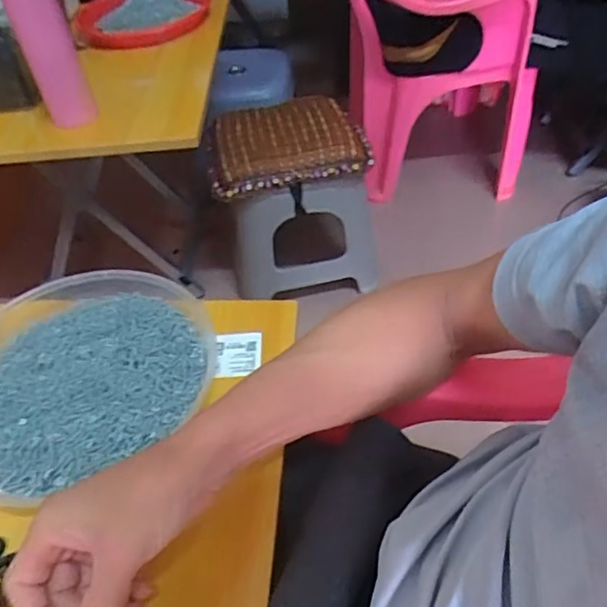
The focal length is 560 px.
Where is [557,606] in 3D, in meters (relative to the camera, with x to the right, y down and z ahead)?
(0.110, 0.132, 0.242)

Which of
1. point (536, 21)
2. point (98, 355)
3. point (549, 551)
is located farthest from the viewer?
point (536, 21)

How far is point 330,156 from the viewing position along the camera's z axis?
1036 millimetres

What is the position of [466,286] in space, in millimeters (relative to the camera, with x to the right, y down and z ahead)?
(121, -12, 419)

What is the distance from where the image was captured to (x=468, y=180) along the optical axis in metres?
1.419

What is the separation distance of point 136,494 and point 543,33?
4.121ft

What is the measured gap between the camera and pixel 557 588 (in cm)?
24.5

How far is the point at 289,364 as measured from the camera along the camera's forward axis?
1.257ft

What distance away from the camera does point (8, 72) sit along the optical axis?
832mm

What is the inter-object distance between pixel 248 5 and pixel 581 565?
202.0 cm

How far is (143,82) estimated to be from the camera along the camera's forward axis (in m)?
1.063

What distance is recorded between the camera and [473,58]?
3.996 feet

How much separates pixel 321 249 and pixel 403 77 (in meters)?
0.461

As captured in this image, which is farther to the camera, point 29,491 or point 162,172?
point 162,172

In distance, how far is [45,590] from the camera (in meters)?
0.316

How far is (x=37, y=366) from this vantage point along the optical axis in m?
0.485

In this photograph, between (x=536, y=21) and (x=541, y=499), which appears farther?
(x=536, y=21)

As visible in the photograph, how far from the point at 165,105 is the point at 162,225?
31.9 centimetres

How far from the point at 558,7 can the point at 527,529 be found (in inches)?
47.45

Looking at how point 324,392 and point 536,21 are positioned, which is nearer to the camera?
point 324,392

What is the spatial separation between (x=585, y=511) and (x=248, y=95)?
1258mm

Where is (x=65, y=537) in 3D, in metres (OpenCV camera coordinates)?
(-0.133, 0.131, 0.305)

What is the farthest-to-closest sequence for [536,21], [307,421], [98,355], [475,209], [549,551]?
[475,209]
[536,21]
[98,355]
[307,421]
[549,551]
